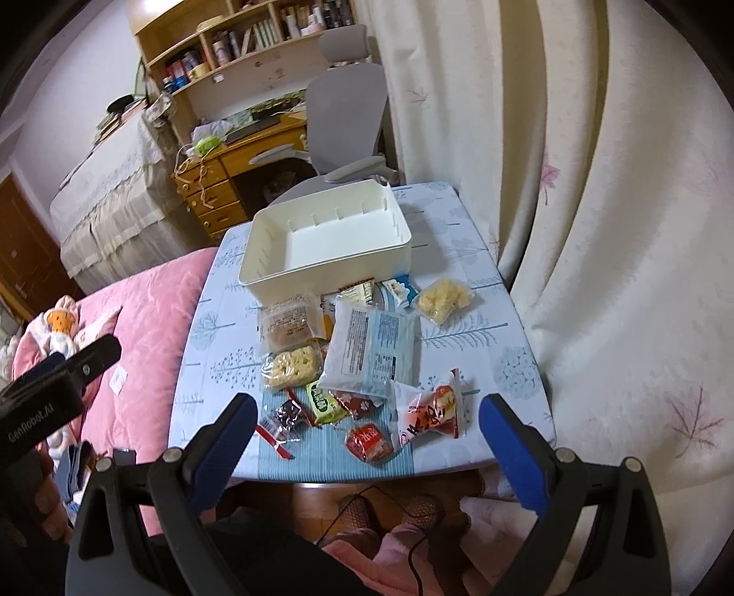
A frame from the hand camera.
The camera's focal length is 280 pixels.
Is the 9 cm finger gap too small to fit the snacks?
1: No 2: Yes
-> 2
As the camera sees it, how much left or right, up or down, and forward or back does the snacks seen at (x=349, y=348) need to travel to get to the red-and-white bag seen at (x=431, y=414)?
1: left by 10.1 cm / down by 7.2 cm / back by 7.1 cm 2: right by 10.1 cm / up by 7.2 cm / back by 7.1 cm 3: left by 10.1 cm / up by 7.2 cm / back by 7.1 cm 4: right by 10.1 cm / down by 7.2 cm / back by 7.1 cm
-> 4
In terms of width, is the large pale blue-and-white bag seen at (x=371, y=344) smaller than 5.1 cm?
1: No 2: Yes
-> 1
